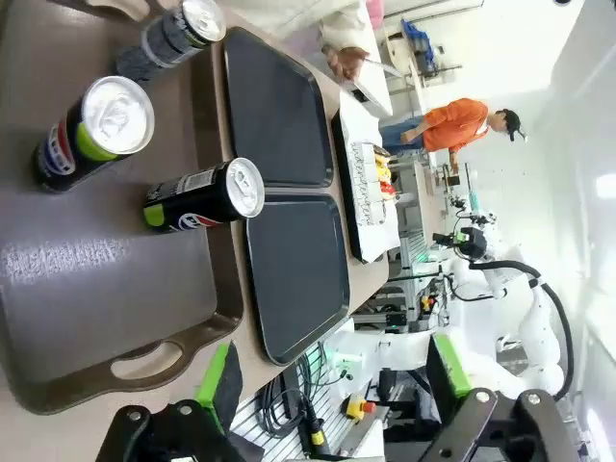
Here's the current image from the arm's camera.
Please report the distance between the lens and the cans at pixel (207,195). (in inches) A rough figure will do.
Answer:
approximately 11 in
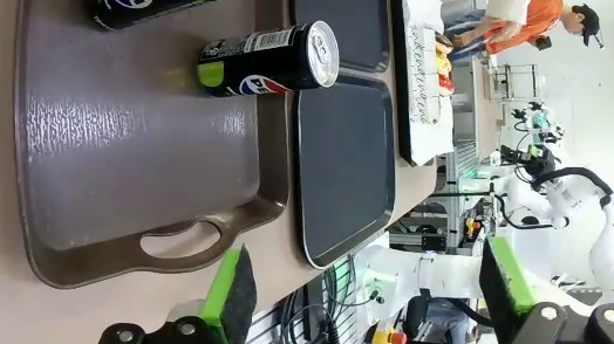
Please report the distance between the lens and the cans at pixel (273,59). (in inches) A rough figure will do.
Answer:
approximately 12 in
